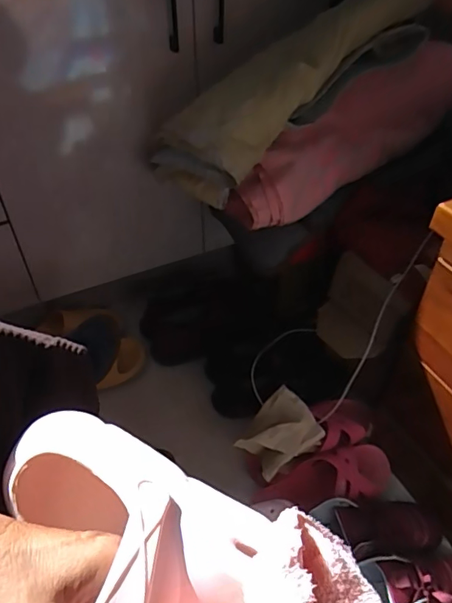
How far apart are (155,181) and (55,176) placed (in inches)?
7.00

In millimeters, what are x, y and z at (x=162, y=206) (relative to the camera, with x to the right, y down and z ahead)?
(-121, -178, 928)

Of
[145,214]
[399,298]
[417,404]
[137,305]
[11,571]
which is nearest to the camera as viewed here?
[11,571]

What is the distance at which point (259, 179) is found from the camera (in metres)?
0.791

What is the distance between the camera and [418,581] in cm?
63.3

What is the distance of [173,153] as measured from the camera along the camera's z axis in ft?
2.738

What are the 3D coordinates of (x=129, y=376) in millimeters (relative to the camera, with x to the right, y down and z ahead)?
(-201, 155, 993)

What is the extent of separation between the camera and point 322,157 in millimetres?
806

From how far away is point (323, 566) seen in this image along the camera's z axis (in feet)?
0.778

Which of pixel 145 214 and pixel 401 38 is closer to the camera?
pixel 401 38

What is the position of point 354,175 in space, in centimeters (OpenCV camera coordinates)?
(21.1, -20.8, 84.2)

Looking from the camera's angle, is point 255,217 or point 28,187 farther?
point 28,187

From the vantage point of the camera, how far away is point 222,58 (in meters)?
0.859

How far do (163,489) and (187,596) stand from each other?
0.191 feet

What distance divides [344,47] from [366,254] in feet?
1.010

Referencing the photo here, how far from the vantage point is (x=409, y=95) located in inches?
31.50

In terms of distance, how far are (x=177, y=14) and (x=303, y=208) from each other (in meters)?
0.344

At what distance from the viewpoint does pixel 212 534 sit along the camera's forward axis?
269 millimetres

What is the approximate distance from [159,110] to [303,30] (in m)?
0.292

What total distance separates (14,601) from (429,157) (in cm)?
89.8

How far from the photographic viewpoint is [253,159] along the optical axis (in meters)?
0.743

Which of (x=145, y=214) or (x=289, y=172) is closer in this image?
(x=289, y=172)

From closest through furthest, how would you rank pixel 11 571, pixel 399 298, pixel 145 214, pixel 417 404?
pixel 11 571, pixel 399 298, pixel 417 404, pixel 145 214
